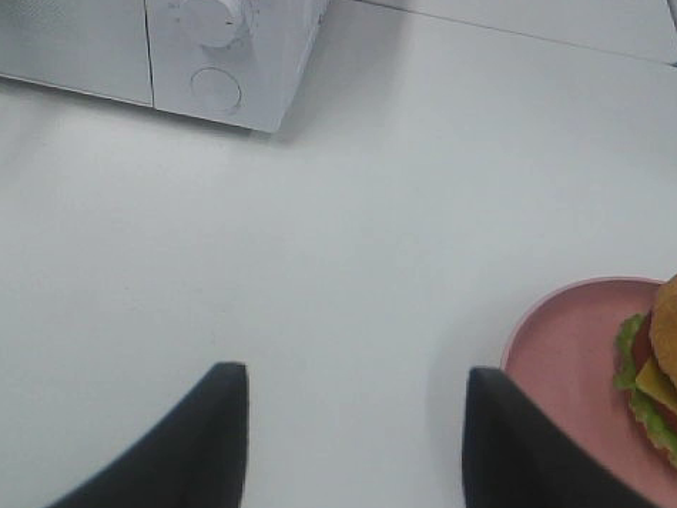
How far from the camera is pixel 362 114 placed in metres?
0.561

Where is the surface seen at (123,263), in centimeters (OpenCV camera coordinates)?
(-13.3, 0.6, 45.0)

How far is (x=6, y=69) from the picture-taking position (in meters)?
0.507

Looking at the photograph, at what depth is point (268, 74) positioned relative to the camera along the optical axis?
1.582ft

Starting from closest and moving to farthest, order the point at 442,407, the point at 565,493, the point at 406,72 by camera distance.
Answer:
1. the point at 565,493
2. the point at 442,407
3. the point at 406,72

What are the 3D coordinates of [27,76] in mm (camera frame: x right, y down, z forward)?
(-219, -125, 511)

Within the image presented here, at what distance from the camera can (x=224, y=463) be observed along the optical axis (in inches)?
4.37

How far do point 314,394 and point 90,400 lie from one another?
11.9 centimetres

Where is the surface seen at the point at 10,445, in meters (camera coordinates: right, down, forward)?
(-0.164, 0.096, 0.371)

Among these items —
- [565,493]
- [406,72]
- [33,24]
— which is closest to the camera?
[565,493]

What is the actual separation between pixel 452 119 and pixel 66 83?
28.9 centimetres

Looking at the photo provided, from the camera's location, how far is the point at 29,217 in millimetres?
469

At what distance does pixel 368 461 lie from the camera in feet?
1.238

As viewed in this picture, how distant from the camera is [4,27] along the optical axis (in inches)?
18.89

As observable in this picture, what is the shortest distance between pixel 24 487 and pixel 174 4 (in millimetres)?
288

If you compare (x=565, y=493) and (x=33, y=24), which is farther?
(x=33, y=24)

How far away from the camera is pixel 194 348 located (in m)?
0.413

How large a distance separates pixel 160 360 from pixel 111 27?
0.222 meters

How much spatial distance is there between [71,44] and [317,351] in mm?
266

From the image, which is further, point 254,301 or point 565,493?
point 254,301

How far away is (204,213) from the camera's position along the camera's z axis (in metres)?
0.482

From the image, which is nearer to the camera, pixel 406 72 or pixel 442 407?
pixel 442 407

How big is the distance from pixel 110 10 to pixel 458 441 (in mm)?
339
